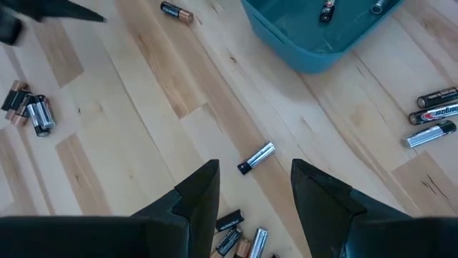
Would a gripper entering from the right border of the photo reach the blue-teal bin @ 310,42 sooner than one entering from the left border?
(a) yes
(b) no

a

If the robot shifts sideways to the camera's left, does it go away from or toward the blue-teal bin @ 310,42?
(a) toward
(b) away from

b

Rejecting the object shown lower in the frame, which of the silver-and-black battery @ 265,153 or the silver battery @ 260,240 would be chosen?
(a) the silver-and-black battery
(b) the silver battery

a

